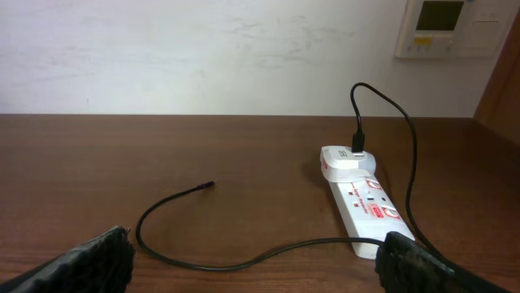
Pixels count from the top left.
Estimate the distance between the fingertips and the charger near <348, 165>. (in centimetres) -> approximately 28.8 cm
